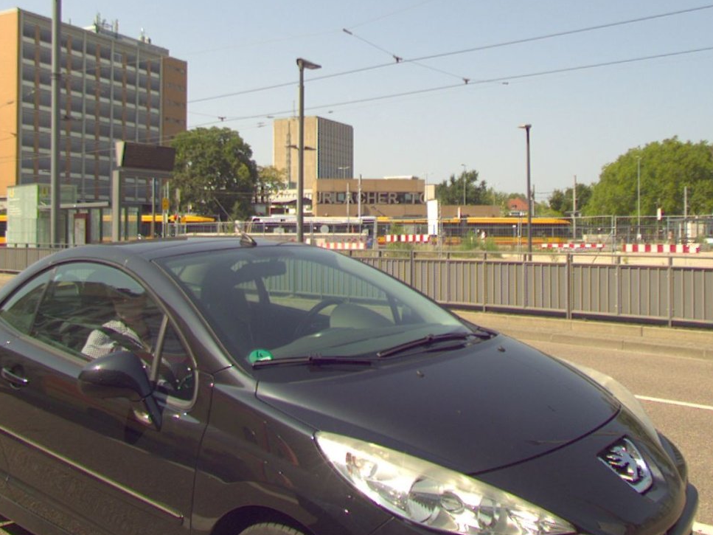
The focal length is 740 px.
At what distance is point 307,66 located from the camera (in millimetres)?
14590

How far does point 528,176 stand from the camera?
74.7 ft

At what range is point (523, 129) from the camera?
22.6 m

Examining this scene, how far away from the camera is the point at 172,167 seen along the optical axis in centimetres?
1996

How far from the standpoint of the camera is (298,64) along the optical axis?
14.5 meters

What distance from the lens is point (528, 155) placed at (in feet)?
74.2

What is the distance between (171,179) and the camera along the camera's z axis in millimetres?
20018
